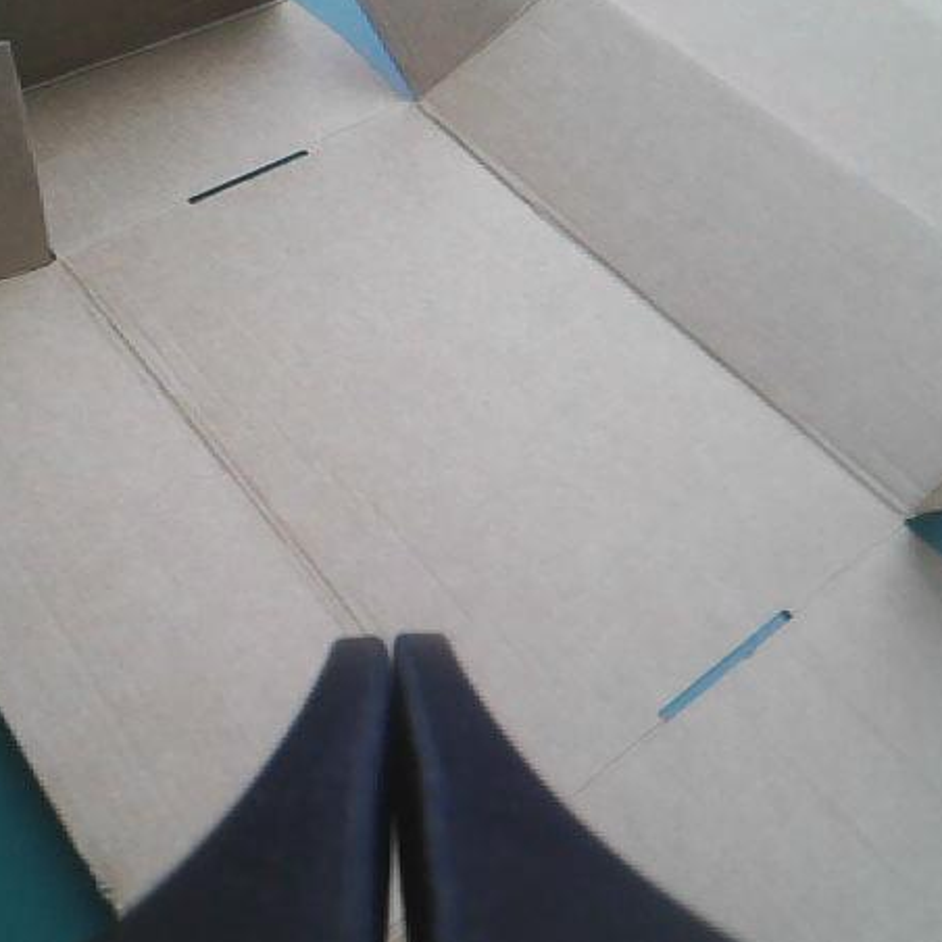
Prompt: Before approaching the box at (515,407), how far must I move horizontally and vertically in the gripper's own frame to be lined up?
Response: Right: 5.0 cm, down: 5.1 cm

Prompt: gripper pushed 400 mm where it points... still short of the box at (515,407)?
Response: No

